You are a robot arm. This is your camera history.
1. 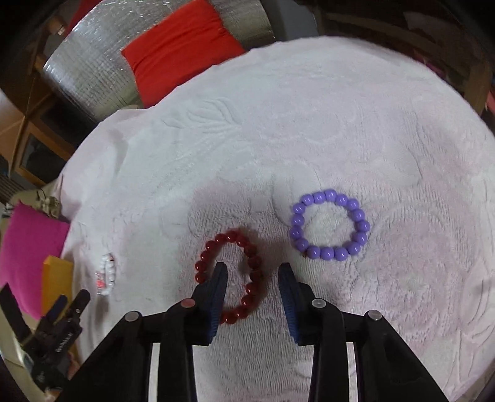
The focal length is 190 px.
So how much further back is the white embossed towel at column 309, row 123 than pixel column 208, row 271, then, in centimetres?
2.4 centimetres.
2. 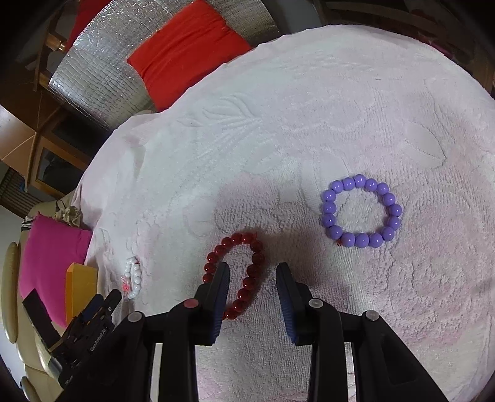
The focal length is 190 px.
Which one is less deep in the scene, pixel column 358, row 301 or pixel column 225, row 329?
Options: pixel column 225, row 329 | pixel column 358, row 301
pixel column 358, row 301
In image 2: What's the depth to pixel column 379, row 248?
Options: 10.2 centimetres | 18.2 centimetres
10.2 centimetres
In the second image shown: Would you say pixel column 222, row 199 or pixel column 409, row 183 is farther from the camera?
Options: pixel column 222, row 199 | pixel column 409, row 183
pixel column 222, row 199
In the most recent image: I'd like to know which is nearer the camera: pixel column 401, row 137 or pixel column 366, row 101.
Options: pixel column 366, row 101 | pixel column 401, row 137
pixel column 401, row 137
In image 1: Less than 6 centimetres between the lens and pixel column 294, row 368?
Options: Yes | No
No
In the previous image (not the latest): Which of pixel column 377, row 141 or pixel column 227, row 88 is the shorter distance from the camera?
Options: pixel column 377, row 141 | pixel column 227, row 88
pixel column 377, row 141
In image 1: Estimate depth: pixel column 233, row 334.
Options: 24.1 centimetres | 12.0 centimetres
12.0 centimetres
